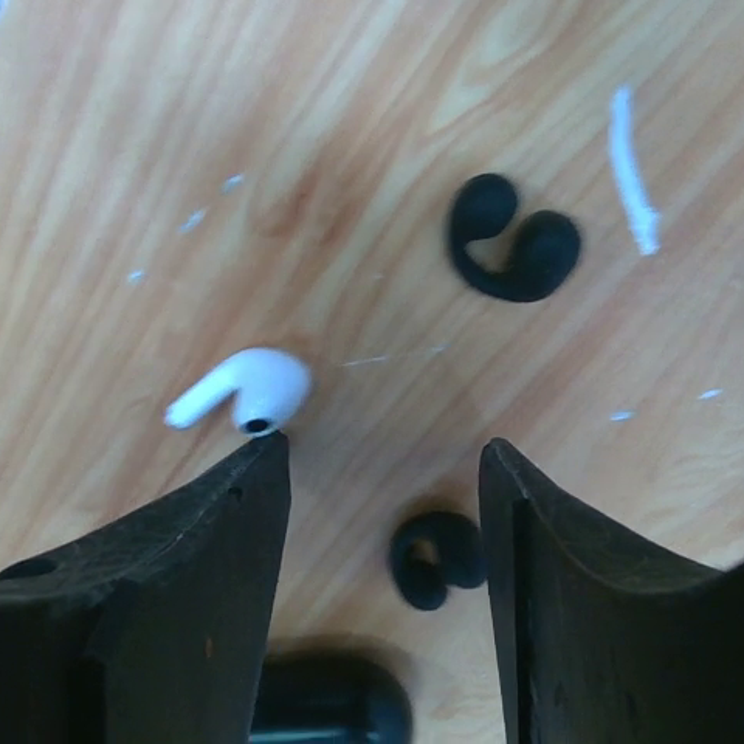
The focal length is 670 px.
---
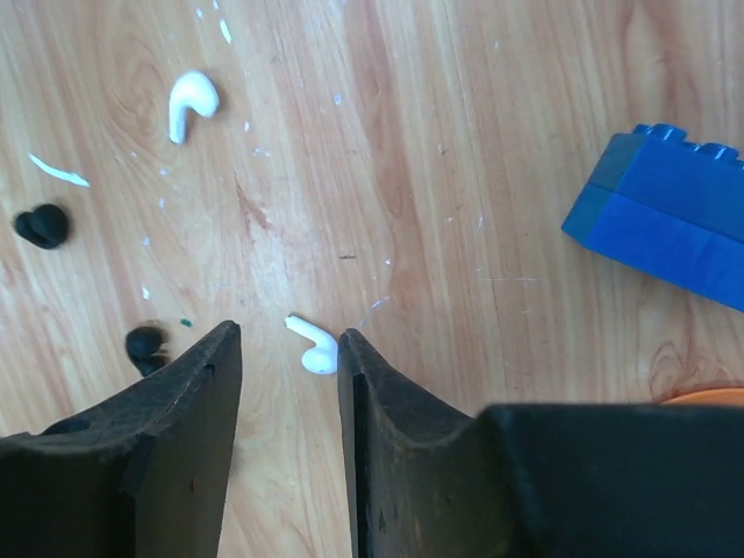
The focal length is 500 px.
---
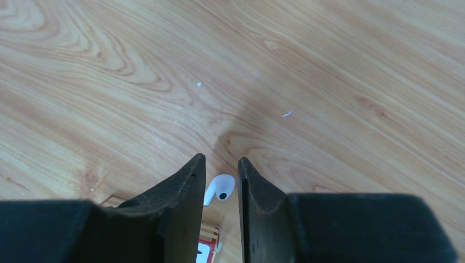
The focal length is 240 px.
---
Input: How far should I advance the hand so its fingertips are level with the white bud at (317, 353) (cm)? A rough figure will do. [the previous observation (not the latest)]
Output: 3 centimeters
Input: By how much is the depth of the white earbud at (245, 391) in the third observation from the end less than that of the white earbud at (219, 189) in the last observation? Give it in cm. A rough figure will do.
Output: 3 centimeters
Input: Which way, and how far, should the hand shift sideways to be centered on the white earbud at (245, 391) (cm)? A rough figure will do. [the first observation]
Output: 3 centimeters left
